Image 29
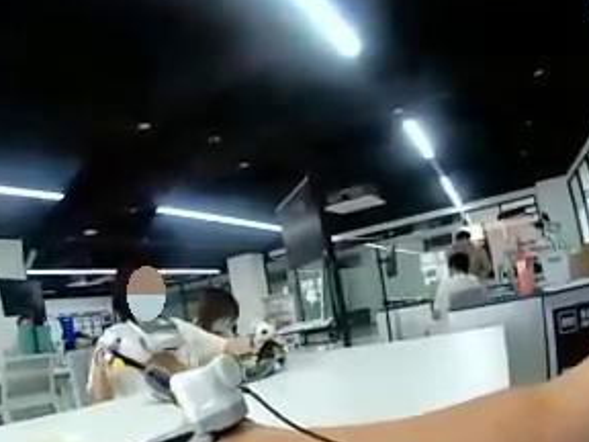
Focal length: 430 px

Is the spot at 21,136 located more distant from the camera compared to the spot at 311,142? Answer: No
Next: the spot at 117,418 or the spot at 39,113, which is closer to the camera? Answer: The spot at 117,418
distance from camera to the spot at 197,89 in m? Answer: About 3.15 m
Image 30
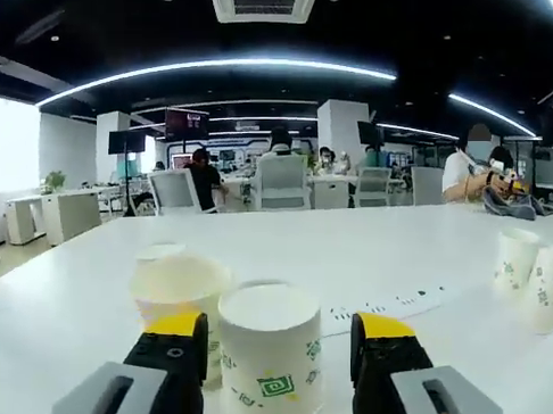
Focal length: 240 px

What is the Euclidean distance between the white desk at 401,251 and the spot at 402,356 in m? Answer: About 0.37 m
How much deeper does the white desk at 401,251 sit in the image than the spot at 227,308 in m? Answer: About 0.28 m
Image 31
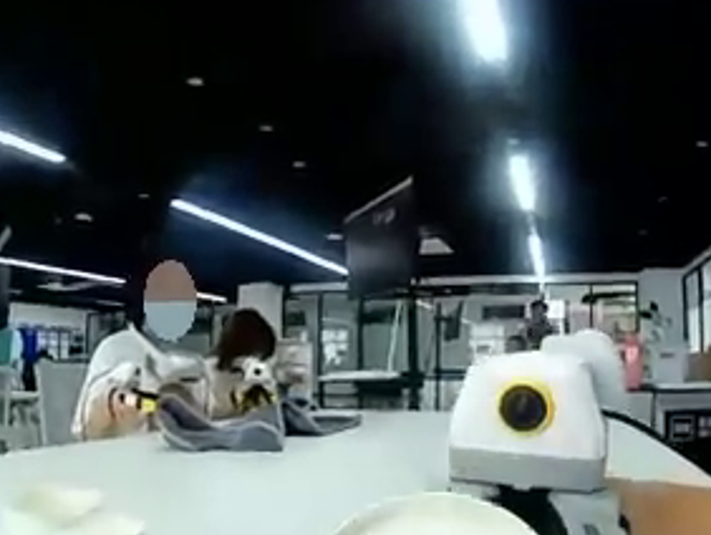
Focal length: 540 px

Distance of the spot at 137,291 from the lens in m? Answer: About 1.38 m
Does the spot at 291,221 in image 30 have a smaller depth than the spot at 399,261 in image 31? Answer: Yes
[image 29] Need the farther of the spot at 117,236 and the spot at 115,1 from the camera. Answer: The spot at 117,236
